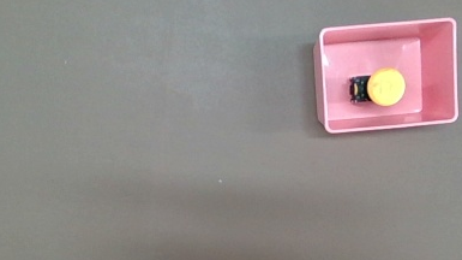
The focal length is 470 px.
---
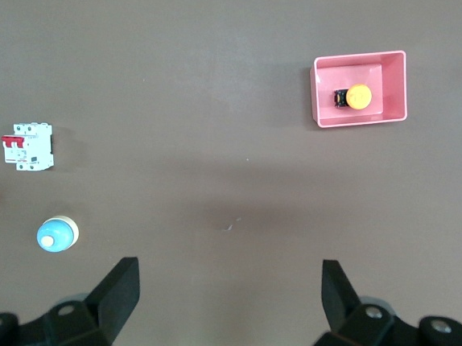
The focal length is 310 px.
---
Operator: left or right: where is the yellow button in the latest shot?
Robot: right
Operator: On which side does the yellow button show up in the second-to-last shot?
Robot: right
